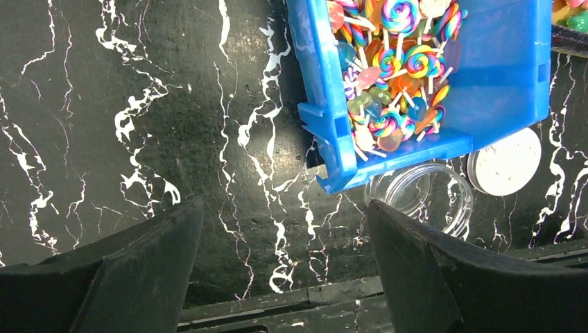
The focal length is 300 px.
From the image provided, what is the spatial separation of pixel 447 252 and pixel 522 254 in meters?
0.417

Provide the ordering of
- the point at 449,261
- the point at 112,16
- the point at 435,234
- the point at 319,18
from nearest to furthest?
the point at 449,261 < the point at 435,234 < the point at 319,18 < the point at 112,16

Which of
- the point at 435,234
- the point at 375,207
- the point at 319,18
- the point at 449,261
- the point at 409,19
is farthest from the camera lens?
the point at 409,19

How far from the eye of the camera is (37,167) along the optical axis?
26.3 centimetres

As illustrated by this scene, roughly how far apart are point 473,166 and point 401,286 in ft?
0.919

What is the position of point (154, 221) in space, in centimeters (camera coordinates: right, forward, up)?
(-4.8, 10.8, -1.9)

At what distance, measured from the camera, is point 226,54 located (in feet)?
0.863

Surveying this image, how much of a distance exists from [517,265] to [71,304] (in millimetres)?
98

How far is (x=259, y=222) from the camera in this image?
0.313m

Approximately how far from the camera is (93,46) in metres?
0.244

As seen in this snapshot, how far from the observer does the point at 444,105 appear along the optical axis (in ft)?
0.930

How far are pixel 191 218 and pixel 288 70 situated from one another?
18.7 cm

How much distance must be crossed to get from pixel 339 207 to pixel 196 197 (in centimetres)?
14.8

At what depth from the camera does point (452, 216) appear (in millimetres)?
353

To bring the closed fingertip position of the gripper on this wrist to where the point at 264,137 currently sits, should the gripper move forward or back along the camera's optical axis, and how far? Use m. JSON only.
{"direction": "forward", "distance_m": 0.140}

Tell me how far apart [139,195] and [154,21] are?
156 mm

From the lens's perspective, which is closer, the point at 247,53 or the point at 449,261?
the point at 449,261

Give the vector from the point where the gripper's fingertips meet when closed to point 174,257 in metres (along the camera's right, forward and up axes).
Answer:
(-0.041, -0.037, -0.016)

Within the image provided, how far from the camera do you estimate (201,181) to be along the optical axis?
291mm

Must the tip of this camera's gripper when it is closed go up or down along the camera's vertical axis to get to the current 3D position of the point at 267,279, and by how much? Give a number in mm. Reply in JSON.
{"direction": "down", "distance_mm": 106}

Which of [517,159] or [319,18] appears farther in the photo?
[517,159]

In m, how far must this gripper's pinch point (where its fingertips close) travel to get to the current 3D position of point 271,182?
0.154

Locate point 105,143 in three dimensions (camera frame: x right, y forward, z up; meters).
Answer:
(-0.165, 0.267, 0.023)

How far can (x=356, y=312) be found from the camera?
0.372 m

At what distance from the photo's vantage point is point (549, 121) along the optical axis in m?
0.337

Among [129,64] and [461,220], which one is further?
[461,220]

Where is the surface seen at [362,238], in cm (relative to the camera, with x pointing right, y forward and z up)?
(8.4, 33.9, -7.8)
